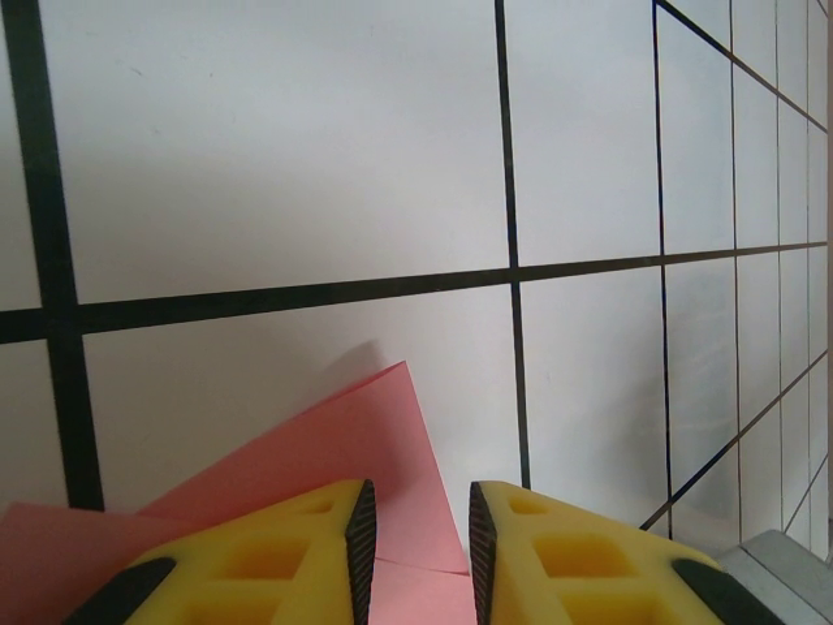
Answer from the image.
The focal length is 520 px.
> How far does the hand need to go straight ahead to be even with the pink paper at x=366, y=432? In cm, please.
1.2cm
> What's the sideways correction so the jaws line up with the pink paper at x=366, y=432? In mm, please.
11mm left
